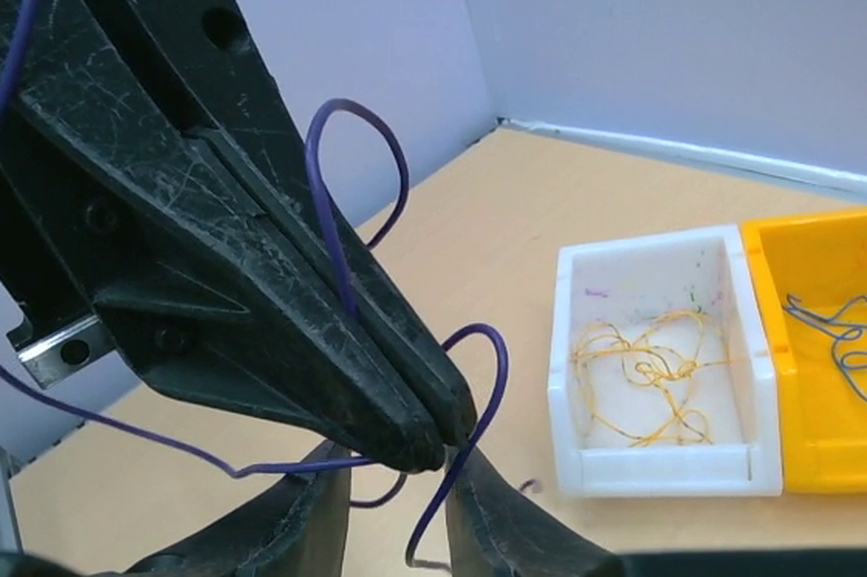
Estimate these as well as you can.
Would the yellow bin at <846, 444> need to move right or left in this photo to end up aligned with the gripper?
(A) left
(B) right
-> (A) left
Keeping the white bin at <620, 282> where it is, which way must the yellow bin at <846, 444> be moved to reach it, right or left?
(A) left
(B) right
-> (A) left
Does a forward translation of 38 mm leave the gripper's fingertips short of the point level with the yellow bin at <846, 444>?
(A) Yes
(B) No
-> (A) Yes
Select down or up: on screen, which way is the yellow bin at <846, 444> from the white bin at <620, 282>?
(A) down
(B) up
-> (A) down
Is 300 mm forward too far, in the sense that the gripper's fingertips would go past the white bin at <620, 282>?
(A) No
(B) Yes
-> (B) Yes
